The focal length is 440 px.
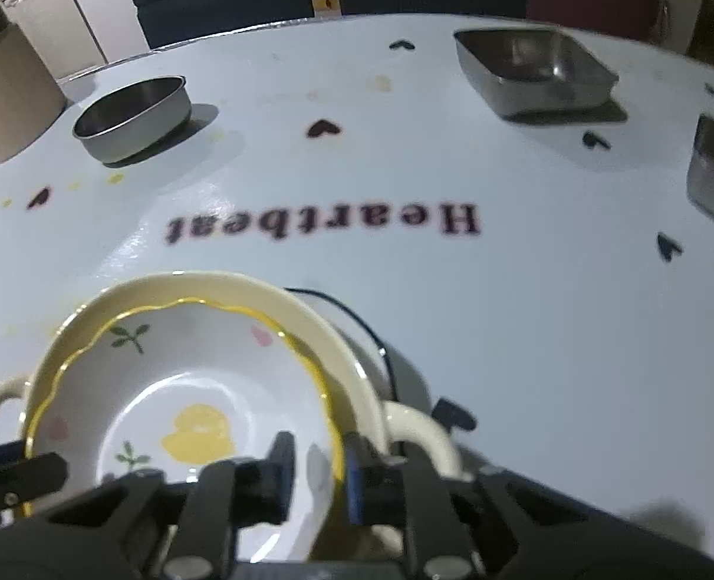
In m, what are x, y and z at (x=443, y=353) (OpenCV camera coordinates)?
(0.048, 0.034, 0.238)

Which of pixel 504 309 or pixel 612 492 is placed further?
pixel 504 309

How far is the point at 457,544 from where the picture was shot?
0.059m

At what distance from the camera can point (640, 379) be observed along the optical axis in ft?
0.716

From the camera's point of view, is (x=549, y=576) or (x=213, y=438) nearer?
(x=549, y=576)

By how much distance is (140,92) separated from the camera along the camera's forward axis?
1.221 ft

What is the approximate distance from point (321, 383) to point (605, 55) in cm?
53.4

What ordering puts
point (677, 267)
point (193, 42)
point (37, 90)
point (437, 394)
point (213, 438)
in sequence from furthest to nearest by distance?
point (193, 42)
point (37, 90)
point (677, 267)
point (437, 394)
point (213, 438)

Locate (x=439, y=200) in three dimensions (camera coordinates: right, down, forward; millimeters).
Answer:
(58, -63, 299)

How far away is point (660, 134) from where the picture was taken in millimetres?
338

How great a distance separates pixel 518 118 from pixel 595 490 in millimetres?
299

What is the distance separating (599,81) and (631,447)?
11.68 inches

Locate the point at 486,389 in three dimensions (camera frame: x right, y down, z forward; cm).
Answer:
(7.0, 5.2, 22.5)

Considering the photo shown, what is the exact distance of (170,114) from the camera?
0.346 meters

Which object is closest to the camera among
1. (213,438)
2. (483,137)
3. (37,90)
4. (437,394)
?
(213,438)

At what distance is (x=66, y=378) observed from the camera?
0.164 m

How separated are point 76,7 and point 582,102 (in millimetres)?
2346

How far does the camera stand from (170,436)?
17.4 cm

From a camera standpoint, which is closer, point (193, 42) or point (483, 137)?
point (483, 137)

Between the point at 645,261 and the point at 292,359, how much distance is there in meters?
0.253

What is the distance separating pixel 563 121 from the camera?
345 millimetres

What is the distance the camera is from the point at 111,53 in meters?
1.781

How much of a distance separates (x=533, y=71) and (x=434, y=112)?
0.140 m
